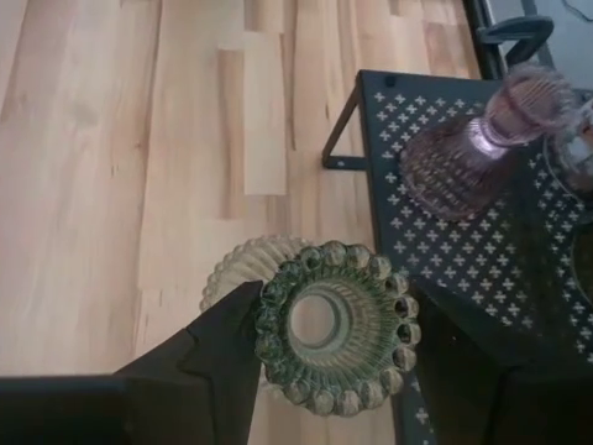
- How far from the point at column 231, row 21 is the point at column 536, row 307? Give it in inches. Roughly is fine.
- About 17in apart.
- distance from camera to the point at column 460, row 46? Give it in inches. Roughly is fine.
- Looks like 20in.
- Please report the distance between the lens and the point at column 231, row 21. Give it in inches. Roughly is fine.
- It's 18in away.
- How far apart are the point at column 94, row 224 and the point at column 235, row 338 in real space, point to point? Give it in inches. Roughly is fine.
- Roughly 13in.
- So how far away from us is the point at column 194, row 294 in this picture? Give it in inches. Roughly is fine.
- 14in, roughly.
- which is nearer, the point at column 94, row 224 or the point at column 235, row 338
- Going with the point at column 235, row 338.
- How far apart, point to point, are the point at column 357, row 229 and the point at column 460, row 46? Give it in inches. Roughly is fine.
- About 12in, straight-line.
